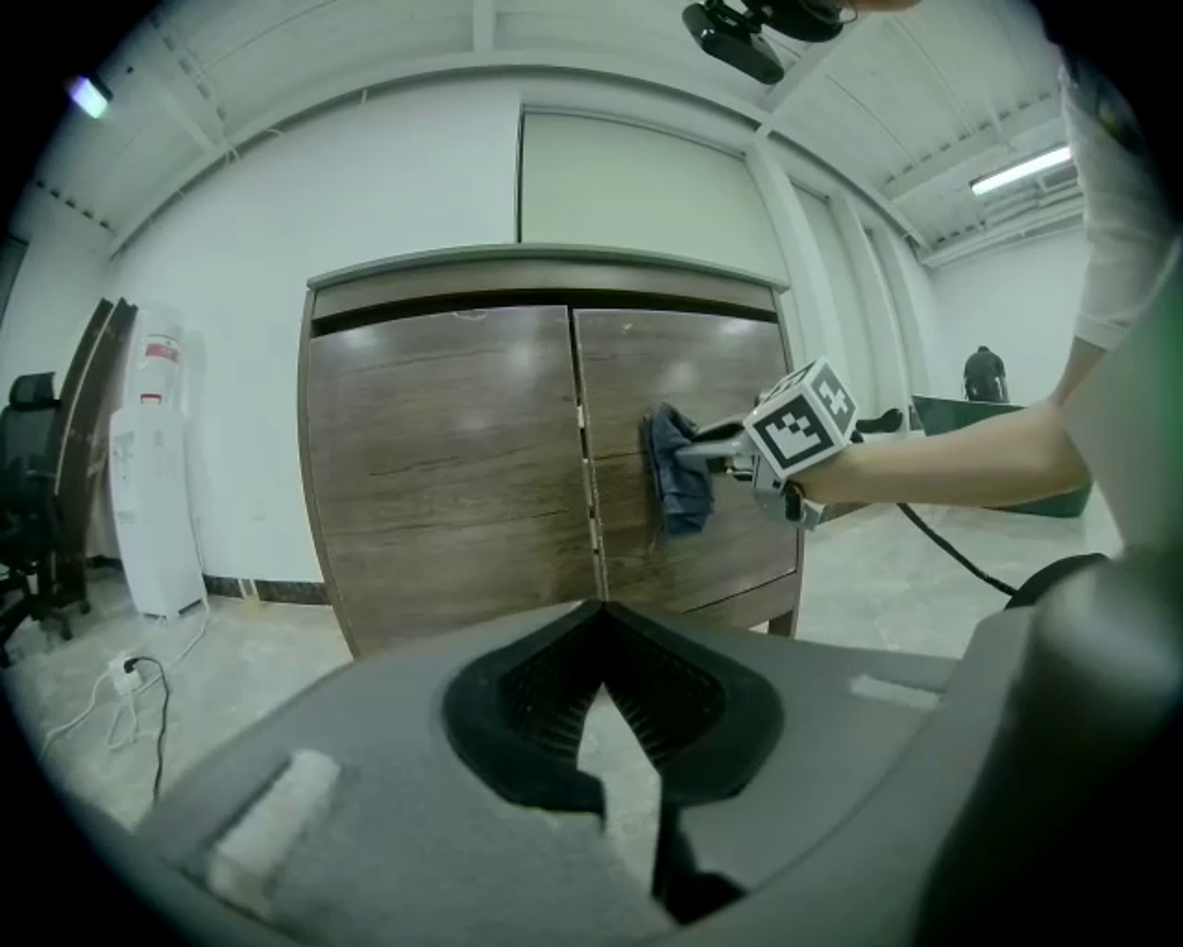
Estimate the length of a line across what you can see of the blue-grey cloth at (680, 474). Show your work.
Physical size ~ 16.6 cm
Edges: (664, 403), (694, 533)
Apparent size = sqrt((694 - 664)**2 + (533 - 403)**2) = 133 px
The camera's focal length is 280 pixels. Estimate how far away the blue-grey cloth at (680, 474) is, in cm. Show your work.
Distance from the camera = focal length * physical size / apparent size = 280 * 16.6 / 133 = 34.9 cm
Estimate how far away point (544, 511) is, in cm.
33.4
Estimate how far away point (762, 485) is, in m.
0.244
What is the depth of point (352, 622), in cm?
27.7
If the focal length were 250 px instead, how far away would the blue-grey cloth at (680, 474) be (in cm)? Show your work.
Distance from the camera = focal length * physical size / apparent size = 250 * 16.6 / 133 = 31.2 cm
